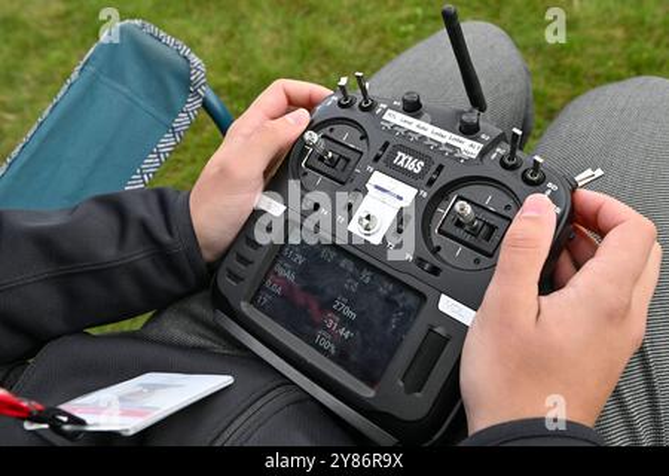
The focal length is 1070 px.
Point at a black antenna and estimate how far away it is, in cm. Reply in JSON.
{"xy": [463, 58], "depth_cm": 70.6}
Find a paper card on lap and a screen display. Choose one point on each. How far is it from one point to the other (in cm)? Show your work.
Paper card on lap: at (140, 400), depth ≈ 63.8 cm
Screen display: at (339, 307), depth ≈ 68.6 cm
Gap in the image plane ≈ 13.1 cm
Depth gap = 68.6 - 63.8 = 4.8 cm
Straight-line distance = sqrt(gap in the image plane^2 + depth gap^2) = sqrt(13.1^2 + 4.8^2) = 14.0 cm
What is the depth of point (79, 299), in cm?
71.7
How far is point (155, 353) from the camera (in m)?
0.706
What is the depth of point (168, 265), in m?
0.728
